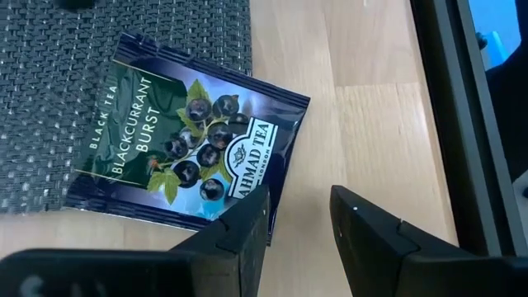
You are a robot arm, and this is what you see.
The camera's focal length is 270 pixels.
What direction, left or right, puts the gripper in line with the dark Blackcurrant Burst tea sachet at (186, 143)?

left

